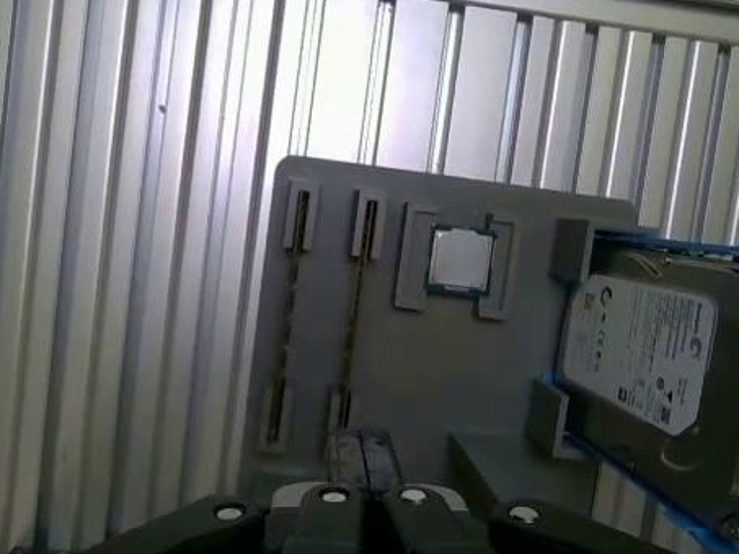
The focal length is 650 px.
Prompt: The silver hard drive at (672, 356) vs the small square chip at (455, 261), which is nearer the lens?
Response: silver hard drive

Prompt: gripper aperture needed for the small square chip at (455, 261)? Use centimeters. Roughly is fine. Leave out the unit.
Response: 3

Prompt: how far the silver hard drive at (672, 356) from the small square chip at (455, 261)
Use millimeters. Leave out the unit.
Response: 115

